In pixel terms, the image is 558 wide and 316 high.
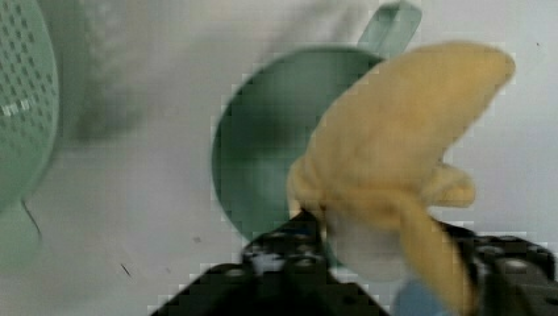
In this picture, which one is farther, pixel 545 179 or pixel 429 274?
pixel 545 179

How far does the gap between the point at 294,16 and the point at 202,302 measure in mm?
264

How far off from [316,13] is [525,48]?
15.5cm

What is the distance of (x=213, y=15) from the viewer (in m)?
0.319

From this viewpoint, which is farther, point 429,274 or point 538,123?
point 538,123

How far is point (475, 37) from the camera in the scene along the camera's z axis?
30.0 centimetres

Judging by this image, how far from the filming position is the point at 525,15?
0.300 m

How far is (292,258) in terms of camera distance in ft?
0.375

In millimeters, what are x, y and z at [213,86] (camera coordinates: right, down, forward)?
(-55, -52, 314)

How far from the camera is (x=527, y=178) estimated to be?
0.941 ft

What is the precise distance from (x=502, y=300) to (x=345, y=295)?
4.6cm

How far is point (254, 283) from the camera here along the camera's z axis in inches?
4.04

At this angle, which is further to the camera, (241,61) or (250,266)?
(241,61)

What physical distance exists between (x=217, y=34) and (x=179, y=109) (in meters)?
0.066

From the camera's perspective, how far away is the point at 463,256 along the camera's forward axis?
12.7 cm

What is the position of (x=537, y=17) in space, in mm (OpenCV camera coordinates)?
(185, -99, 299)

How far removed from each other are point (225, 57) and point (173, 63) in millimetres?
42

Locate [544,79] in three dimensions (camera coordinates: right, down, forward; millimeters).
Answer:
(185, -53, 292)

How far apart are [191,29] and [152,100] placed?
0.064 meters

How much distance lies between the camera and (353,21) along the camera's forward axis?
1.025 ft

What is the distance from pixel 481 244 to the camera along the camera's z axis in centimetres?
13.0
